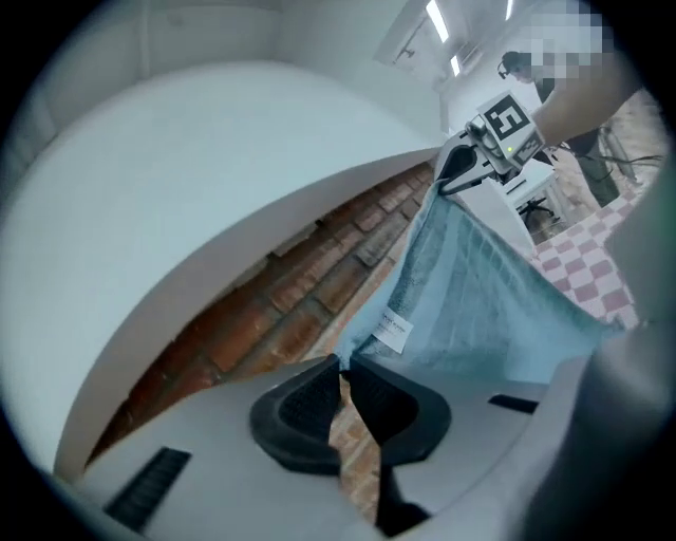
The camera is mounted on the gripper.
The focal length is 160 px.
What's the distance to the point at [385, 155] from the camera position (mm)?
Depth: 271mm.
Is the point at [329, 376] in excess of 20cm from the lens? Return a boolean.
false
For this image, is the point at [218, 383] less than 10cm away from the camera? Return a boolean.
false
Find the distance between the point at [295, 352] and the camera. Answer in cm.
Roughly 22cm.
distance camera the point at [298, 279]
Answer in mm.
Roughly 266mm from the viewpoint.
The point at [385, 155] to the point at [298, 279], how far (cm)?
Roughly 30cm.
